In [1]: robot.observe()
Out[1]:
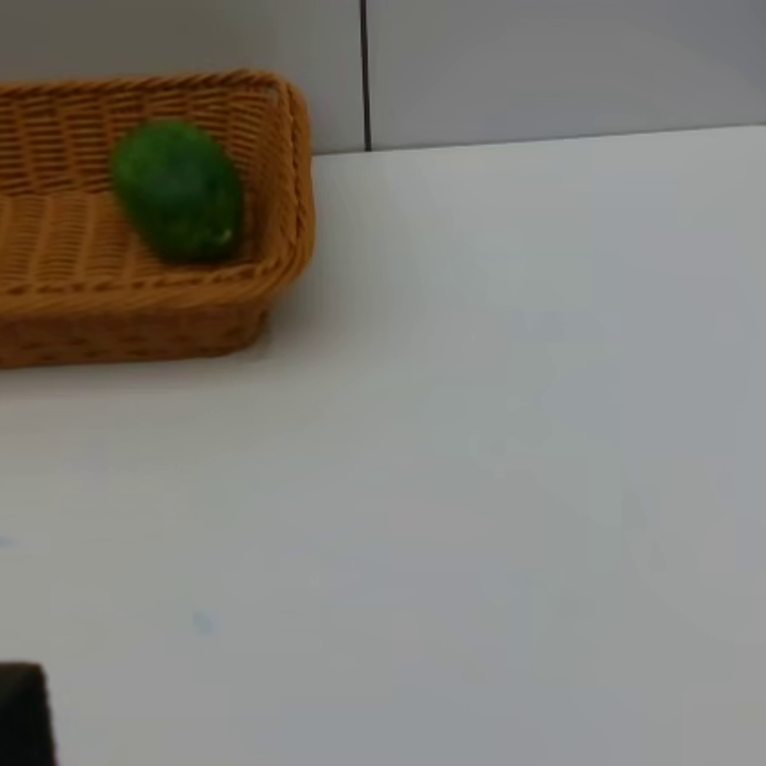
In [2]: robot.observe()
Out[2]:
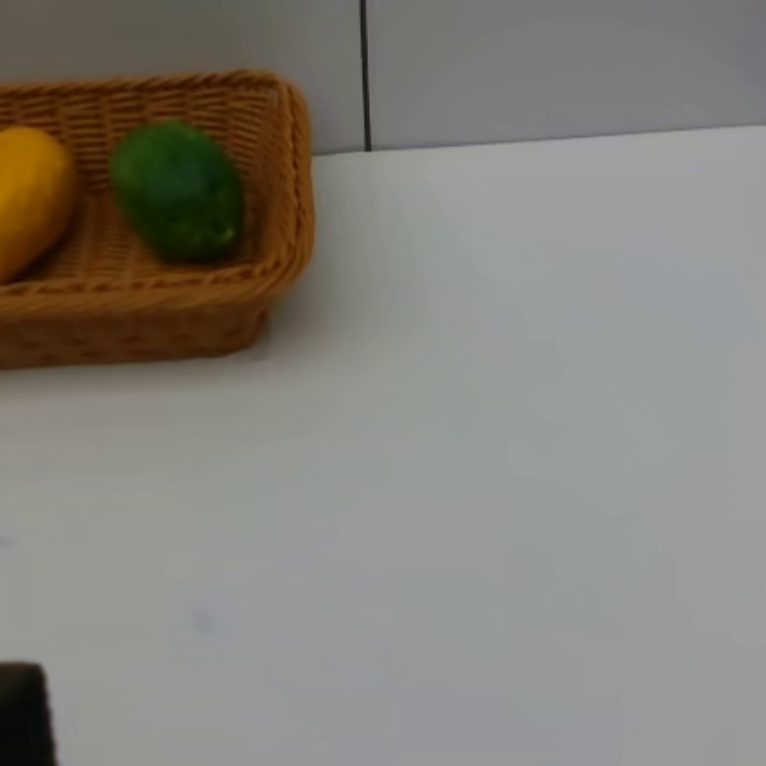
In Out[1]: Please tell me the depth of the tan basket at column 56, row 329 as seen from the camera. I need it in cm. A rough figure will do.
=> 51 cm.
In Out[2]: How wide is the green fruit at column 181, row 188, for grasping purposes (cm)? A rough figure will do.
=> 7 cm.
